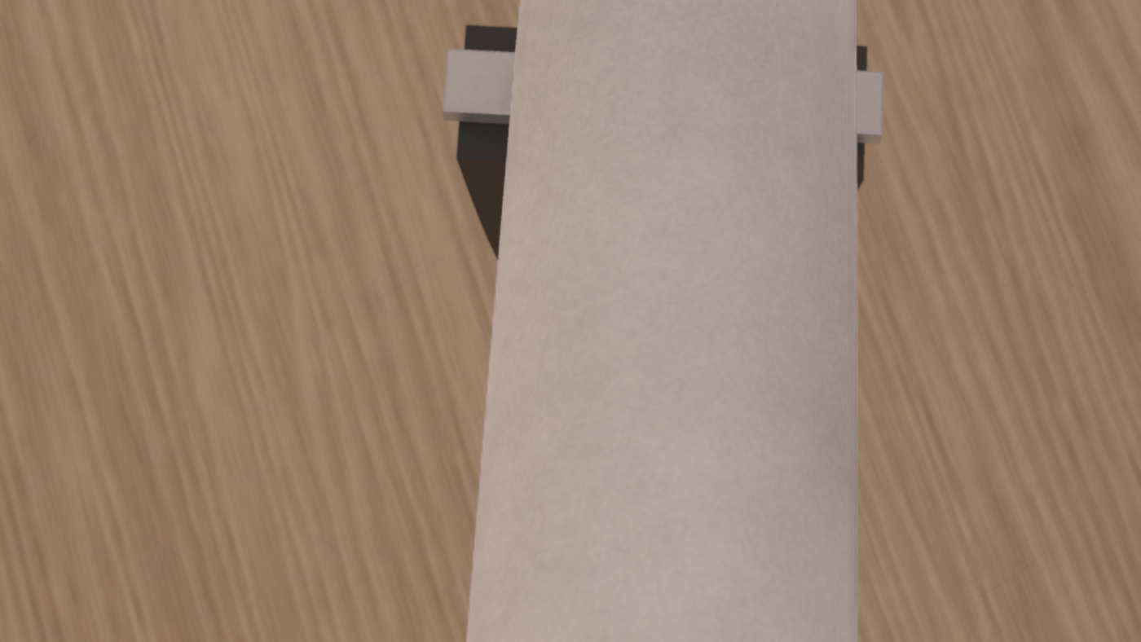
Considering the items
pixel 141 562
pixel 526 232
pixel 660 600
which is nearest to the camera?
pixel 660 600

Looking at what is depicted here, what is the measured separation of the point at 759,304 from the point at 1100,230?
160.4cm

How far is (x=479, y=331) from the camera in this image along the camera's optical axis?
1.908 meters

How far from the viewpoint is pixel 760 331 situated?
36.5cm

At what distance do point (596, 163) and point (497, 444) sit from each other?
1.52 inches

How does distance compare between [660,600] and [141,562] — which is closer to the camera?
[660,600]

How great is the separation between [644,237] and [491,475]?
1.34 inches

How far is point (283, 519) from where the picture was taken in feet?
6.112

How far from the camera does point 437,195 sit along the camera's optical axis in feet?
6.366

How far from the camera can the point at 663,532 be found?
346mm

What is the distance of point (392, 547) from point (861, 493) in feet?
0.945

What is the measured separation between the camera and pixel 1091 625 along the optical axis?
1.849 m

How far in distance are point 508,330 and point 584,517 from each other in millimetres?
36

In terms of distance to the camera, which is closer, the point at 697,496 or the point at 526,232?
the point at 697,496

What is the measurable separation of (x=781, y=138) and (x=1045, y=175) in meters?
1.594

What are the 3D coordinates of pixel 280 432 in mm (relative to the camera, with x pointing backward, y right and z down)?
(-1883, -178, 68)

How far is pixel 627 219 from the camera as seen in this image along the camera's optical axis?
373 millimetres

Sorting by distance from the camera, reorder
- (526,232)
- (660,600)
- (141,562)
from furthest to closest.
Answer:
(141,562) > (526,232) > (660,600)

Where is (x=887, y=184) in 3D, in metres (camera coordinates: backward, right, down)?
(-1.948, 0.201, -0.087)

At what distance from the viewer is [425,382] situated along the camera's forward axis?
1.896 m

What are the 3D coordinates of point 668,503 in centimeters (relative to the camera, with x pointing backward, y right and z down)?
(-34.8, 1.1, 2.1)

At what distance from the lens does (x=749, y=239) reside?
1.222 ft
